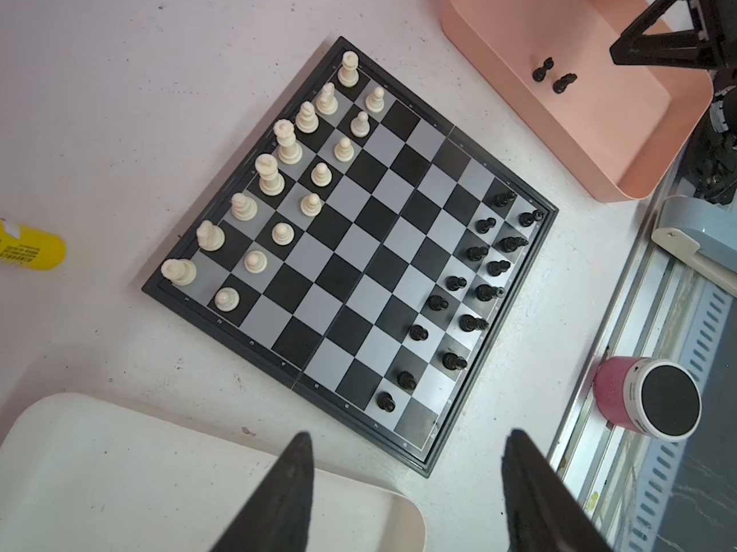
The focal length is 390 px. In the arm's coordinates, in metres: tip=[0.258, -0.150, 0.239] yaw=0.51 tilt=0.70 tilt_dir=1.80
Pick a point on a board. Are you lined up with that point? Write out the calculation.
Board: at (359, 258)
Going straight down, the gripper lands at: (339, 368)
Error right in the image: about 0.014 m
Error up in the image: about 0.080 m
Image right, in the arm's axes = (cos(yaw), sin(yaw)) = (cos(0.51), sin(0.51)) = (0.873, 0.488)
Image up, in the arm's axes = (-sin(yaw), cos(yaw)) = (-0.488, 0.873)
Move = error right * image right + error up * image up = 0.014 * (0.873, 0.488) + 0.080 * (-0.488, 0.873) = (-0.027, 0.077) m
Target = tip + move = (0.258, -0.150) + (-0.027, 0.077) = (0.231, -0.073) m
Distance to move = sqrt((-0.027)^2 + 0.077^2) = 0.082 m
Lined up (within 0.02 m)? 0.082 >= 0.02, so no
